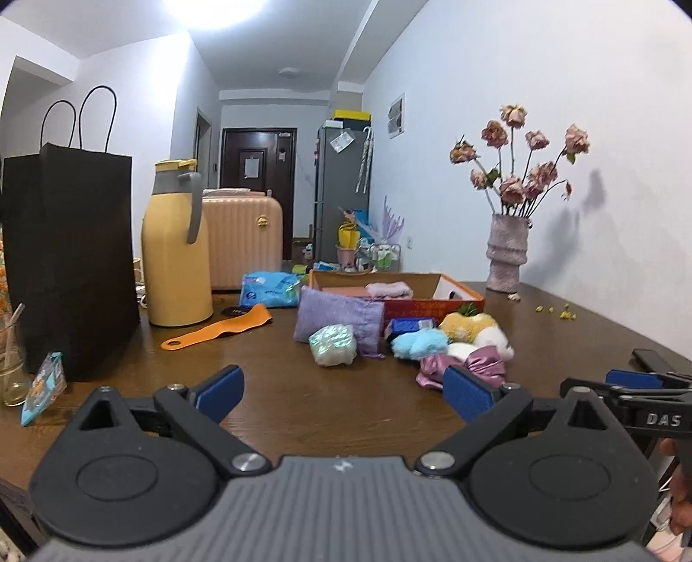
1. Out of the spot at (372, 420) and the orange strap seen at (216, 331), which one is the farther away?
the orange strap seen at (216, 331)
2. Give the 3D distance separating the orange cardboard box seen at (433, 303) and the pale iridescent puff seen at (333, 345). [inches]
8.5 in
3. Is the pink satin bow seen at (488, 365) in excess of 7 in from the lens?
yes
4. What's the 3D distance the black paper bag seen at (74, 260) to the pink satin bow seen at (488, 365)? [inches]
22.9 in
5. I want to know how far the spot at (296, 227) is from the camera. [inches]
193.9 in
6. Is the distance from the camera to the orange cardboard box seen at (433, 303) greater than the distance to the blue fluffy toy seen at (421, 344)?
yes
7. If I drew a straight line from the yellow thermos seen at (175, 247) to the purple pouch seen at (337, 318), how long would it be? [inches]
12.2 in
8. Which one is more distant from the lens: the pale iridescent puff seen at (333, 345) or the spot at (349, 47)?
the spot at (349, 47)
